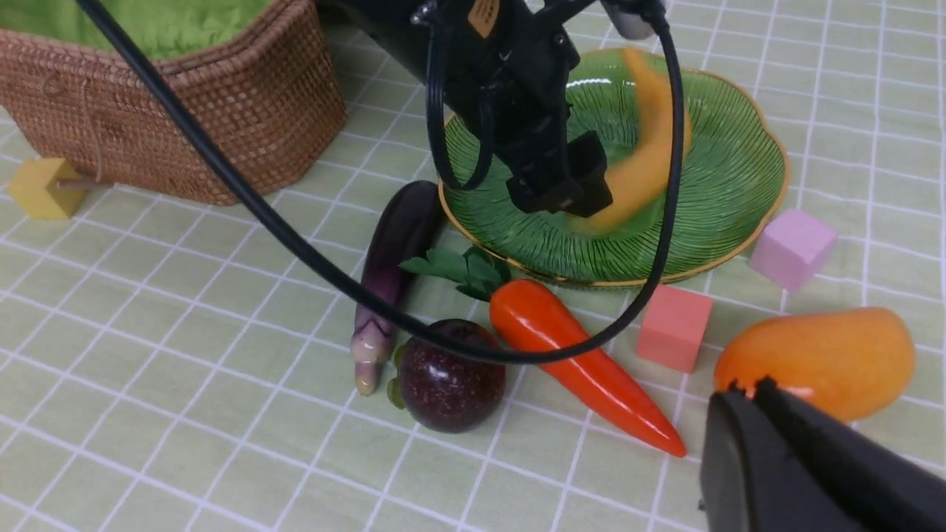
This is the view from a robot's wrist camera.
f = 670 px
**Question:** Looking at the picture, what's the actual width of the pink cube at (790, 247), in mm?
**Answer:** 45 mm

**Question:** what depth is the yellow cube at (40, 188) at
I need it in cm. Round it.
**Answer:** 50 cm

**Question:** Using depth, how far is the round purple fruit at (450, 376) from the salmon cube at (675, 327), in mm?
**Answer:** 137 mm

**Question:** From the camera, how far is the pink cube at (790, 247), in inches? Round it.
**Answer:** 17 in

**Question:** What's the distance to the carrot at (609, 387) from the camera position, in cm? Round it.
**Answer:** 38 cm

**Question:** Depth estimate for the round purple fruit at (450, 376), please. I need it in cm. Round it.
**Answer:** 36 cm

